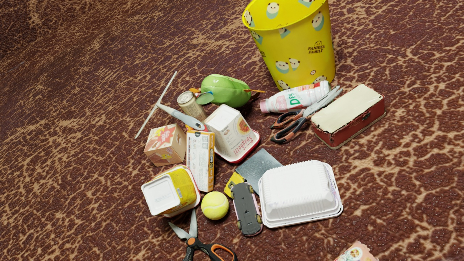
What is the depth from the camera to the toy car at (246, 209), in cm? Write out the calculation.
Edge pixels: (239, 183), (252, 236)
Physical span across the view ≈ 12.4 cm
Span in pixels = √((252 - 239)² + (236 - 183)²) = 55 px
Focal length ≈ 330 px
Distance = focal length · physical span / span in pixels = 330 · 12.4 / 55 = 74.4 cm
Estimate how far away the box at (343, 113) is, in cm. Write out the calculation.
Edge pixels: (317, 138), (380, 94)
Physical span across the view ≈ 18.7 cm
Span in pixels = √((380 - 317)² + (138 - 94)²) = 77 px
Distance = focal length · physical span / span in pixels = 330 · 18.7 / 77 = 80.1 cm
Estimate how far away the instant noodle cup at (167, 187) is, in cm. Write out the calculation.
Edge pixels: (146, 203), (195, 182)
Physical span across the view ≈ 12.8 cm
Span in pixels = √((195 - 146)² + (203 - 182)²) = 53 px
Distance = focal length · physical span / span in pixels = 330 · 12.8 / 53 = 79.7 cm
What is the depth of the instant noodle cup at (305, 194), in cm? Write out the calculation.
Edge pixels: (260, 201), (337, 186)
Physical span across the view ≈ 17.2 cm
Span in pixels = √((337 - 260)² + (201 - 186)²) = 78 px
Distance = focal length · physical span / span in pixels = 330 · 17.2 / 78 = 72.8 cm
